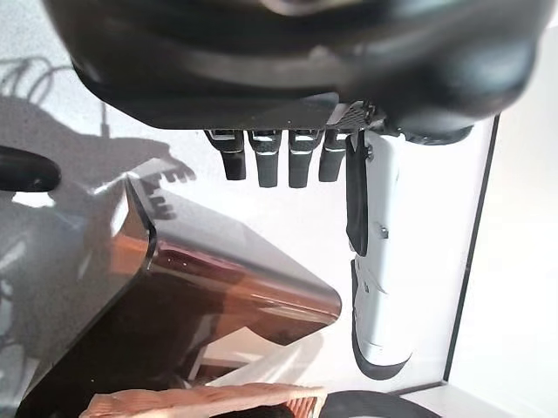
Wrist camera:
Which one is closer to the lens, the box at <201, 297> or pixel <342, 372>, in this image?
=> the box at <201, 297>
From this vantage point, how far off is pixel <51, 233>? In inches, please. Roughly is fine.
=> 19 inches
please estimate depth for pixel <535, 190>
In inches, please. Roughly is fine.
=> 54 inches
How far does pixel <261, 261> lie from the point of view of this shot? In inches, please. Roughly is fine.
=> 13 inches
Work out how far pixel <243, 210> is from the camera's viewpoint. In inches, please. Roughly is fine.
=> 28 inches
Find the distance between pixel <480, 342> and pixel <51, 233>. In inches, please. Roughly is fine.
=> 75 inches
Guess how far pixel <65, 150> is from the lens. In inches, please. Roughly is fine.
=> 19 inches
